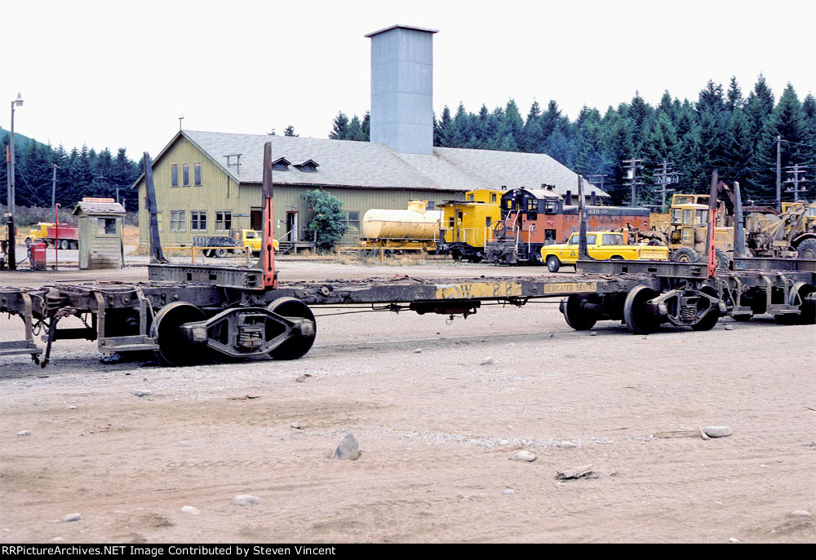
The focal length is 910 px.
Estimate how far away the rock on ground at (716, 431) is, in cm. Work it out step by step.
Endpoints: (702, 432), (732, 431)
Real size ~ 25.7 cm
Size in the image = sqrt((732 - 702)**2 + (432 - 431)**2) = 30 px
Distance = focal length * real size / size in the image = 910 * 25.7 / 30 = 779.6 cm
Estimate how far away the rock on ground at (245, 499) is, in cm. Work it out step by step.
Endpoints: (232, 500), (259, 500)
Real size ~ 17.4 cm
Size in the image = 259 - 232 = 27 px
Distance = focal length * real size / size in the image = 910 * 17.4 / 27 = 586.4 cm
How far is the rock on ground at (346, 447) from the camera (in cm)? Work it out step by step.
Endpoints: (332, 453), (360, 453)
Real size ~ 21.8 cm
Size in the image = 360 - 332 = 28 px
Distance = focal length * real size / size in the image = 910 * 21.8 / 28 = 708.5 cm
